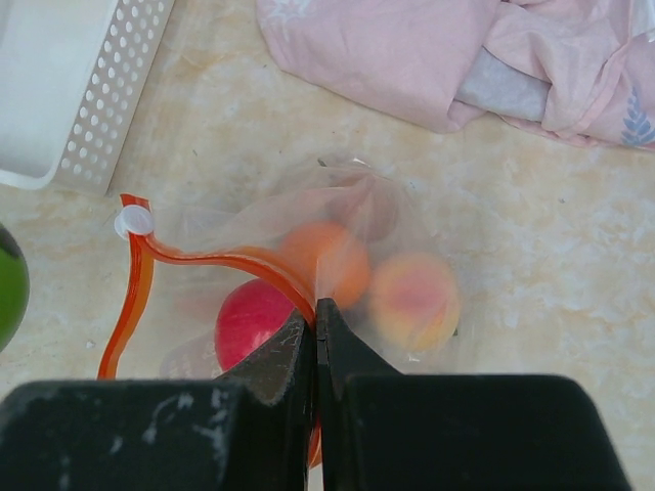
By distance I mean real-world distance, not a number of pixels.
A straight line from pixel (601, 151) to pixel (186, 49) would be 41.7 cm long.
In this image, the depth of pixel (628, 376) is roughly 35.0 cm.
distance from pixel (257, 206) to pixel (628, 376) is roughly 36.7 cm
